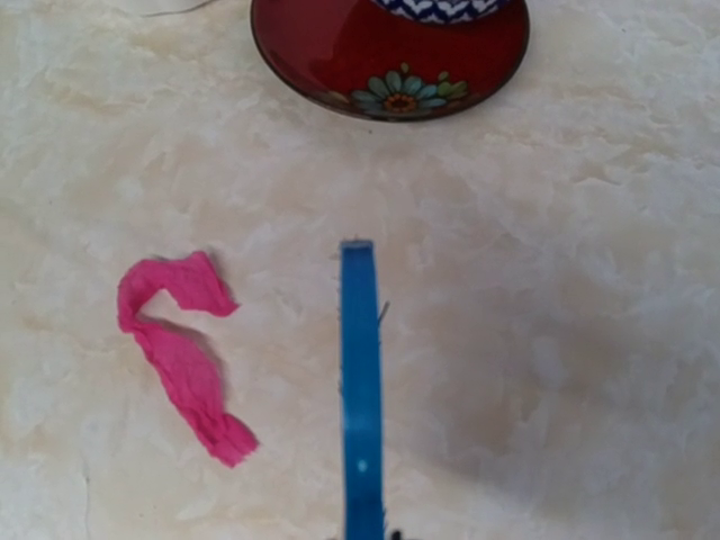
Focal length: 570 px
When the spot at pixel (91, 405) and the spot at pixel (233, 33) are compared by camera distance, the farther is the spot at pixel (233, 33).
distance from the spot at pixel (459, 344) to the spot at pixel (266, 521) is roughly 0.118 metres
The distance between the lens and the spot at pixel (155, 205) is 0.287 metres.
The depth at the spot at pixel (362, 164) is 0.295 metres.
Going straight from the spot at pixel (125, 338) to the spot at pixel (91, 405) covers 0.036 metres.
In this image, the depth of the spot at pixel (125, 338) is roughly 0.263 metres.
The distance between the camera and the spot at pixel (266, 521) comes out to 0.236 metres.
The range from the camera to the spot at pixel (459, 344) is 0.264 metres.
